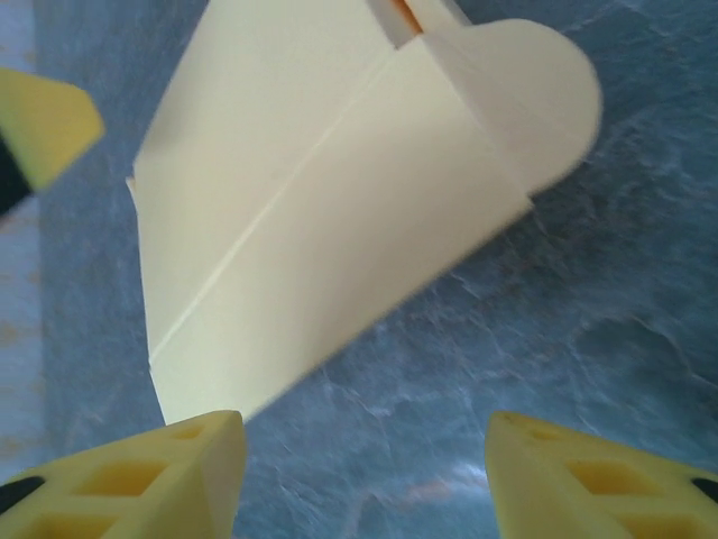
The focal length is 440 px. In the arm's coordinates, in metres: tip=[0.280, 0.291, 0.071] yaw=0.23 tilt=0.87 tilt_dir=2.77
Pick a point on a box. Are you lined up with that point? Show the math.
Box: pixel (325, 192)
Spot straight below the gripper: (488, 381)
Error right in the image ≈ -0.009 m
Error up in the image ≈ 0.051 m
Image right, in the arm's axes = (cos(yaw), sin(yaw)) = (cos(0.23), sin(0.23)) = (0.974, 0.228)
Image up, in the arm's axes = (-sin(yaw), cos(yaw)) = (-0.228, 0.974)
Move = error right × image right + error up × image up = -0.009 × (0.974, 0.228) + 0.051 × (-0.228, 0.974) = (-0.020, 0.048) m
Goal = tip + move = (0.280, 0.291) + (-0.020, 0.048) = (0.260, 0.339) m
Length of the move = √((-0.020)² + 0.048²) = 0.052 m
Lined up (within 0.02 m)? 0.052 ≥ 0.02, so no
